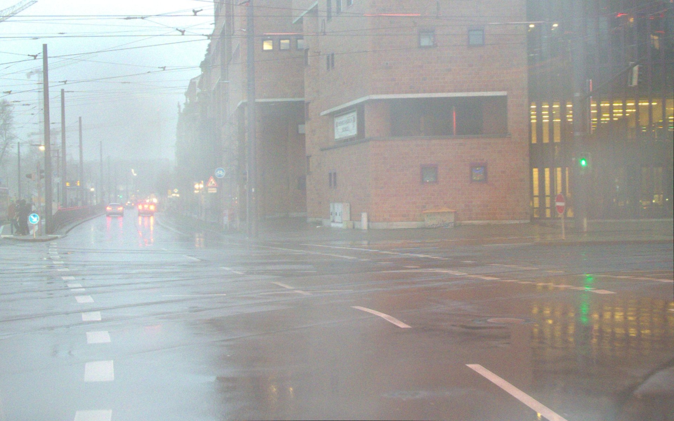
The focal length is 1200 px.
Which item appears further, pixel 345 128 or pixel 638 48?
pixel 345 128

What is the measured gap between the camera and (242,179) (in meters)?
71.8

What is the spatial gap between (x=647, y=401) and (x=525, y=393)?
3.03 feet

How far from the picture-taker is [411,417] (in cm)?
849

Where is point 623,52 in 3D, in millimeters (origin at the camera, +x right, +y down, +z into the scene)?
(13596, -7196, 56647)

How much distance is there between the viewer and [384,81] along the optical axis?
59.0 metres

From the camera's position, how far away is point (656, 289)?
17866mm

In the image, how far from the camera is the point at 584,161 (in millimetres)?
50583

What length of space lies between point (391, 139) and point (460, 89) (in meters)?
4.09

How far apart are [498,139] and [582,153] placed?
333 inches

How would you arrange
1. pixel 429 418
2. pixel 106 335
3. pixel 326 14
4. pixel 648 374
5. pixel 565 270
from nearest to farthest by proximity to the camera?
pixel 429 418 → pixel 648 374 → pixel 106 335 → pixel 565 270 → pixel 326 14

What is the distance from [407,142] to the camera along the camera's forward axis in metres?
59.0

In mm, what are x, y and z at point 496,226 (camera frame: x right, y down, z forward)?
(7863, 976, 58490)

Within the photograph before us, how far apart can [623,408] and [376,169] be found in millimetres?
51469

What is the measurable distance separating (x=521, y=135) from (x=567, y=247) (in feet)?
85.9

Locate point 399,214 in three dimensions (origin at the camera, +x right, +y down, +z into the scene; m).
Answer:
(3.18, 0.43, 59.03)

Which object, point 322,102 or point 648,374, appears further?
point 322,102

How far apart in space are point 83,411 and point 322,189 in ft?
216

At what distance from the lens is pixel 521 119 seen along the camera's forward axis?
2301 inches

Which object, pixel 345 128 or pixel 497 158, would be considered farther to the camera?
pixel 345 128

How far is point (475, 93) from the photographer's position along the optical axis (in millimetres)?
58585

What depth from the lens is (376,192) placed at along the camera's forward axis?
5993cm

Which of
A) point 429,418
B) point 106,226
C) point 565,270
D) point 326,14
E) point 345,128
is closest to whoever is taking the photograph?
point 429,418
